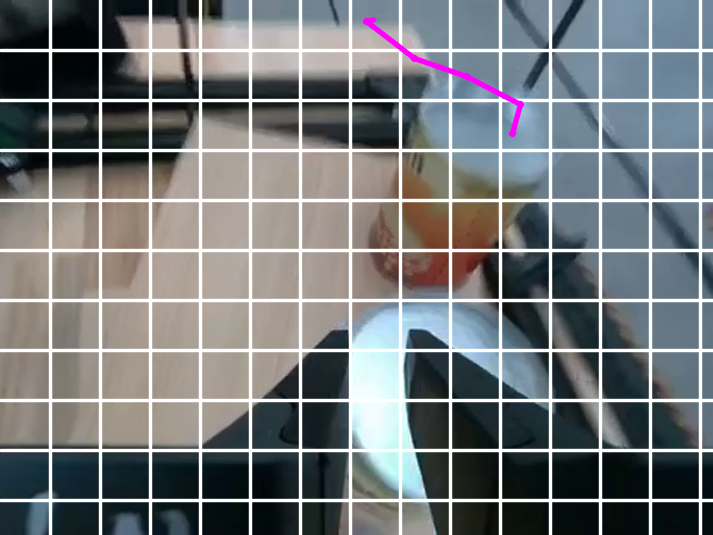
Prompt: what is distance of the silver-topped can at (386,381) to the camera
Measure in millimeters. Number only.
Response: 150

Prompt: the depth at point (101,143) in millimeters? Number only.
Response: 336

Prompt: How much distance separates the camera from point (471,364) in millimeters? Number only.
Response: 86

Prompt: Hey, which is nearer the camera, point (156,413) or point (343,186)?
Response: point (156,413)

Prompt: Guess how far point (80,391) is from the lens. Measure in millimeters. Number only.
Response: 259

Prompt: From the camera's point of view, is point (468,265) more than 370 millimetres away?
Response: nope

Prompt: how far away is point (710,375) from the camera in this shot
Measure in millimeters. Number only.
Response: 1415

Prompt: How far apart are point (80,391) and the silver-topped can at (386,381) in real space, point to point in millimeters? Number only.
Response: 199

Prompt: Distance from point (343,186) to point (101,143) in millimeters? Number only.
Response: 180

